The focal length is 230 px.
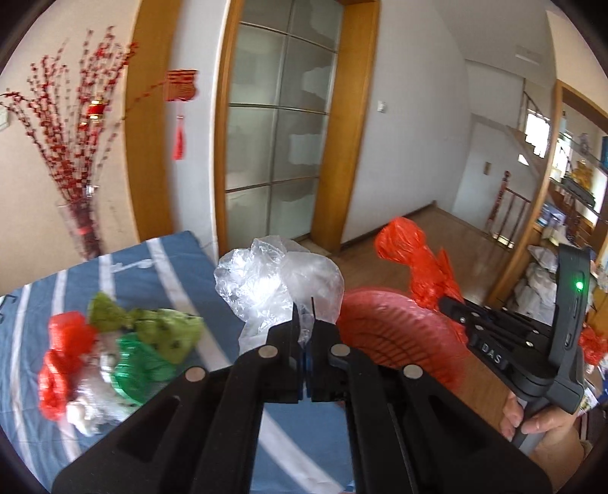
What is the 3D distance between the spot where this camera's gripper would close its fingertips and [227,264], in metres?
0.056

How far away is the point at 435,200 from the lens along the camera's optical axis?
341.6 centimetres

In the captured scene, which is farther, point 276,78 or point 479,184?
point 479,184

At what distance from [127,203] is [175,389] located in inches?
35.69

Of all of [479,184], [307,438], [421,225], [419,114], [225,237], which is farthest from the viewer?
[479,184]

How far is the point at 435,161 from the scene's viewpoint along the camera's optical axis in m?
2.656

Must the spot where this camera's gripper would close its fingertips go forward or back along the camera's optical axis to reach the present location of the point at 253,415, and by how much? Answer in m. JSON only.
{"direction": "back", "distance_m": 0.082}

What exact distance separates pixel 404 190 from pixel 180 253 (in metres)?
2.406

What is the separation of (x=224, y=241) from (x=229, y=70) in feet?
2.533

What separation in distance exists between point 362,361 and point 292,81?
1.537 metres

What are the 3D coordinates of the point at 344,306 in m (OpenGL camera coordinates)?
(0.077, -0.106, -0.416)

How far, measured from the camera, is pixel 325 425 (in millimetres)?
210

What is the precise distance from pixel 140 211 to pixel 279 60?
1.111 meters

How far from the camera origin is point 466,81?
250.7cm

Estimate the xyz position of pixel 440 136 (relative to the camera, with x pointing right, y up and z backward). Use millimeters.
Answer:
(1820, 1480, -2430)

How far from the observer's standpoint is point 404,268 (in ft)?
6.061

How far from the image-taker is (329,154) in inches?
62.84

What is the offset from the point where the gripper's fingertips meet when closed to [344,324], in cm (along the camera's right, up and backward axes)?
(8.5, -11.7, -31.4)

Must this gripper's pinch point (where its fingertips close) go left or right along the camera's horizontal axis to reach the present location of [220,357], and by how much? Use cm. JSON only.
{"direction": "left", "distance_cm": 10.7}

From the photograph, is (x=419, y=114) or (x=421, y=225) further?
(x=421, y=225)

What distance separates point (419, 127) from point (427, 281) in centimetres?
242.0

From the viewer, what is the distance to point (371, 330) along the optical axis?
1.585 ft

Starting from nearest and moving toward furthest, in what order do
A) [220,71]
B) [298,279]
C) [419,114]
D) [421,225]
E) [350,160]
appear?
1. [298,279]
2. [220,71]
3. [350,160]
4. [419,114]
5. [421,225]

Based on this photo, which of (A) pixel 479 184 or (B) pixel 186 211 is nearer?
(B) pixel 186 211

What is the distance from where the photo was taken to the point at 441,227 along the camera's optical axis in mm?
2855

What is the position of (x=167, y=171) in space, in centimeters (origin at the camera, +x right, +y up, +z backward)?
(-51.4, 29.3, -74.6)

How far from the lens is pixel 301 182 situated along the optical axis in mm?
1682
